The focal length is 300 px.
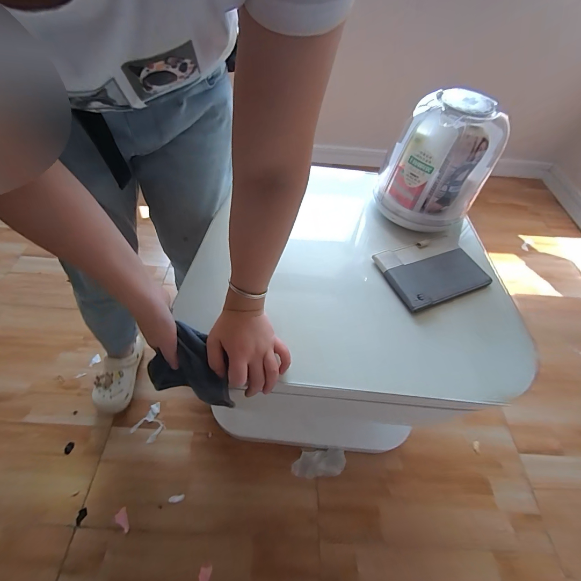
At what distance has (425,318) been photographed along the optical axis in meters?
0.506

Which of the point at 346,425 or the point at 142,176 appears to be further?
the point at 346,425

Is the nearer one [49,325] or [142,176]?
[142,176]

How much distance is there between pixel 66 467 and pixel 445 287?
100.5 centimetres

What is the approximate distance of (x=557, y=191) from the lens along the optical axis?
1.417 m

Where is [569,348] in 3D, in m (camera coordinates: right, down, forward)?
(0.970, 0.197, 1.093)

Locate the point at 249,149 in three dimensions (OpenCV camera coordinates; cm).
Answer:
(-4.1, -14.1, 29.2)

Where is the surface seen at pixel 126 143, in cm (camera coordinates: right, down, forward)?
(-25.9, -23.2, 45.7)

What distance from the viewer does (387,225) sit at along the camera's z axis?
24.48 inches

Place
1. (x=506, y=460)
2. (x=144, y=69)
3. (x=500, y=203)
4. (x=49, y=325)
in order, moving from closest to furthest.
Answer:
(x=144, y=69) < (x=506, y=460) < (x=49, y=325) < (x=500, y=203)

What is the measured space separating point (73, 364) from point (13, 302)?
0.368 meters

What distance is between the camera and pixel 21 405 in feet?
2.730

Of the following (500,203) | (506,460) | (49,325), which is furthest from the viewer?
(500,203)

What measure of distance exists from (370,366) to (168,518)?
2.012ft

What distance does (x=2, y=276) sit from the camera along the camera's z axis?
1099mm

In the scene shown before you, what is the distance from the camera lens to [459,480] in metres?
0.847

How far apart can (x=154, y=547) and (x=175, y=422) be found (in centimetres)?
26.7

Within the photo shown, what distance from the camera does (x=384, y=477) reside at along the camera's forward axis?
85.0cm

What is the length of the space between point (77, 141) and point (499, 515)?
122.7 cm

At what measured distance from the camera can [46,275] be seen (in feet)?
3.650

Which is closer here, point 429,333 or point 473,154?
point 473,154

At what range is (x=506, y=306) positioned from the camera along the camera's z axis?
522 mm

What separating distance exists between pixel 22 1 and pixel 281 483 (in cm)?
95.0
